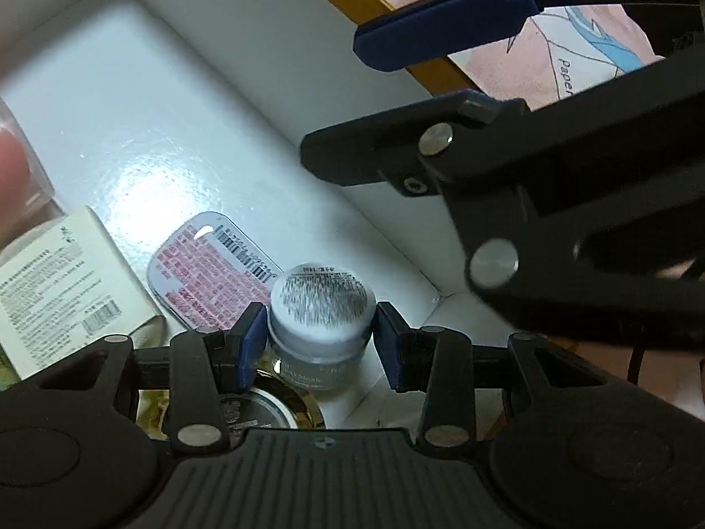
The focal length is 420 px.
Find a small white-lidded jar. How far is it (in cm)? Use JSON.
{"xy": [321, 308], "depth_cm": 14.1}
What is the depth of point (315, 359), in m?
0.137
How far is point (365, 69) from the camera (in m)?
0.155
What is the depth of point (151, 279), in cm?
17.0
